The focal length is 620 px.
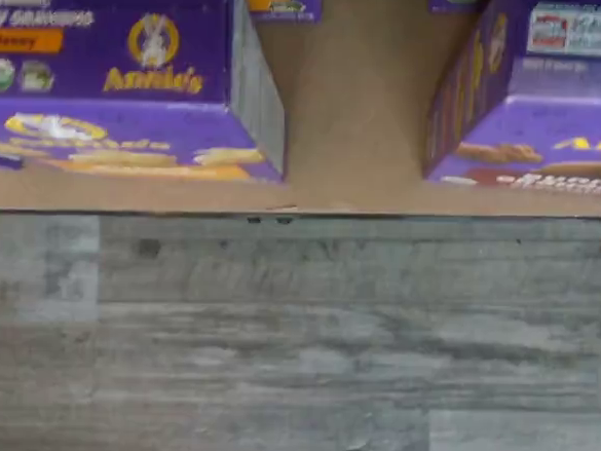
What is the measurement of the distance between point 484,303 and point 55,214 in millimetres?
317

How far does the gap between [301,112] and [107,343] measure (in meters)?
0.228

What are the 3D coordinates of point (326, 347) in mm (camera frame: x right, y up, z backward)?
(19, -90, -456)

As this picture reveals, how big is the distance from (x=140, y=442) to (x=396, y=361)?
198 mm

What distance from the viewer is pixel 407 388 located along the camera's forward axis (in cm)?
45.0

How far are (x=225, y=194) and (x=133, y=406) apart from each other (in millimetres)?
184

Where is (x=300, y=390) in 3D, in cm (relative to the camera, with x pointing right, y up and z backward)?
(0.0, -12.2, -45.6)

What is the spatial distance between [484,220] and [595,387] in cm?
14.2

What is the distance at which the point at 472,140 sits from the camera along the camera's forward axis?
0.253 metres

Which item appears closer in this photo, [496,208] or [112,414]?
[496,208]

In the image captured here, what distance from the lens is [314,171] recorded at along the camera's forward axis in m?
0.395

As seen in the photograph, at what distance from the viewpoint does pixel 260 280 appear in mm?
463

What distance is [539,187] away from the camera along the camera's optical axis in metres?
0.349

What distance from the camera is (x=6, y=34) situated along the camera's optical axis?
0.201 metres

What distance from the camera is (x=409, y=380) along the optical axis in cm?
45.1

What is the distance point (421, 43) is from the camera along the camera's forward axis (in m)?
0.393

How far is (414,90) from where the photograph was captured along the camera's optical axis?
0.393 m

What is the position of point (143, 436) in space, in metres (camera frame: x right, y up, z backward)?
(-0.116, -0.156, -0.462)

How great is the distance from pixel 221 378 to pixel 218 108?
0.303 m

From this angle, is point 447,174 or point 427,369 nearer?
point 447,174

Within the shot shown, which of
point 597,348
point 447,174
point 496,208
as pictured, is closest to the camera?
point 447,174

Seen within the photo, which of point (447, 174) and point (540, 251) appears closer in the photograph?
point (447, 174)

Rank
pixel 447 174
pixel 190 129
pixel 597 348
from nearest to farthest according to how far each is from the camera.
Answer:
pixel 190 129
pixel 447 174
pixel 597 348
